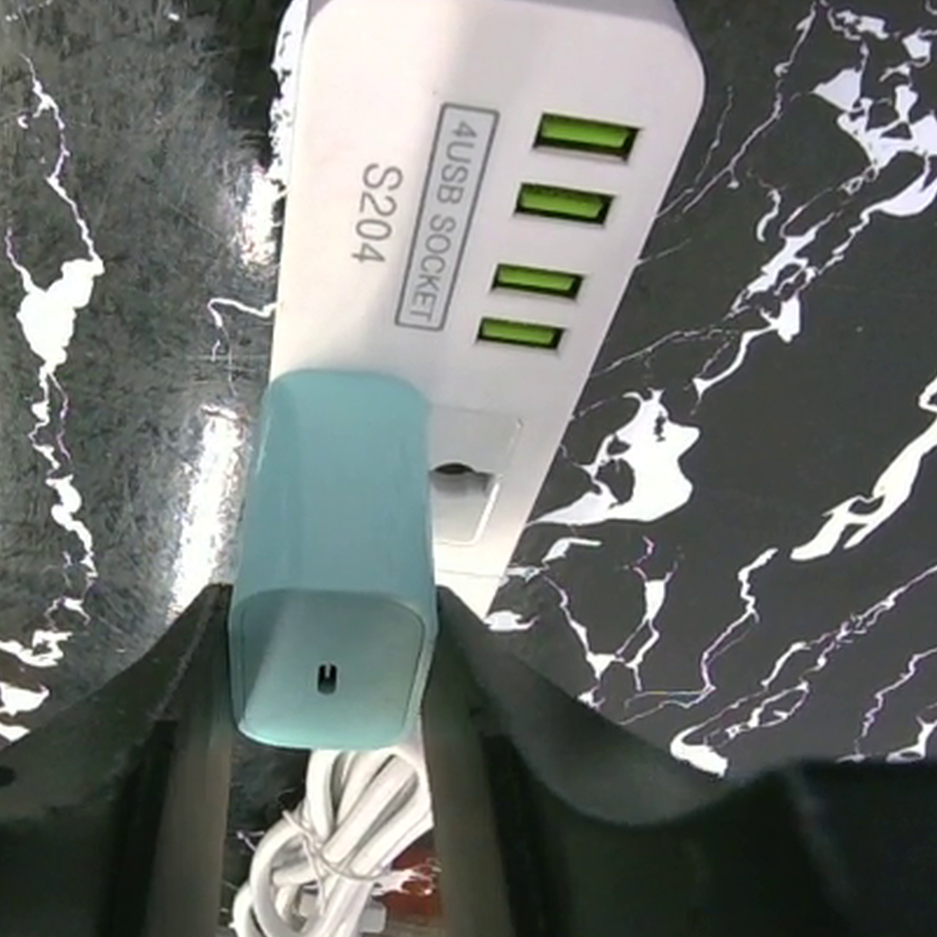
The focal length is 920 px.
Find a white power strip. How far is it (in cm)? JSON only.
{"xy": [503, 78], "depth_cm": 10.8}
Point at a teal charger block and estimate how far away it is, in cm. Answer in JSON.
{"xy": [332, 599], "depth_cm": 12.0}
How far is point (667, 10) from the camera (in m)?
0.11
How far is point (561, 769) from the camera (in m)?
0.07
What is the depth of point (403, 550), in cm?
12.4
